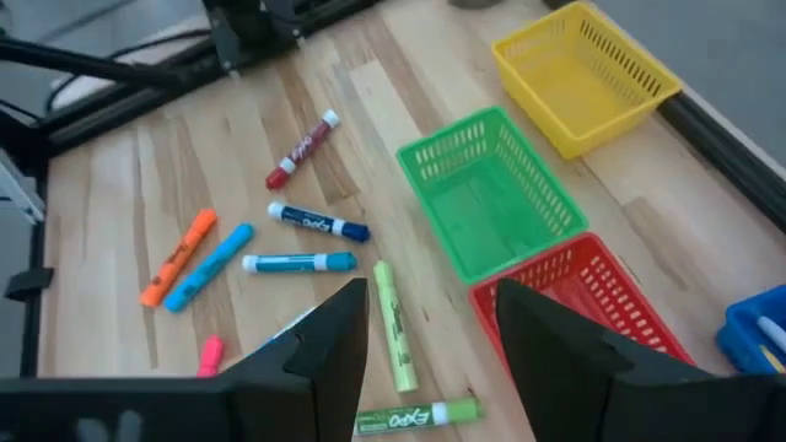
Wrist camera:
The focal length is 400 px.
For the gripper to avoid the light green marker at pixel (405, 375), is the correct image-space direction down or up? Up
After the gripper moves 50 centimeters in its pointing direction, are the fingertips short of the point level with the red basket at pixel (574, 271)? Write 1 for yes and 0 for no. 0
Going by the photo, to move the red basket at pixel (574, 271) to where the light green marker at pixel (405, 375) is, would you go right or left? Left
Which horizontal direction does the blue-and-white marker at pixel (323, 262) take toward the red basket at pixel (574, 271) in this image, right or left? Right
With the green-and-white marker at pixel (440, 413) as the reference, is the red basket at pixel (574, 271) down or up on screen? Up
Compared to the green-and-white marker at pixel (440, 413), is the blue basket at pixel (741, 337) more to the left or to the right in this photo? Right
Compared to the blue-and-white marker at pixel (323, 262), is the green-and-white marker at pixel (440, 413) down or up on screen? Down
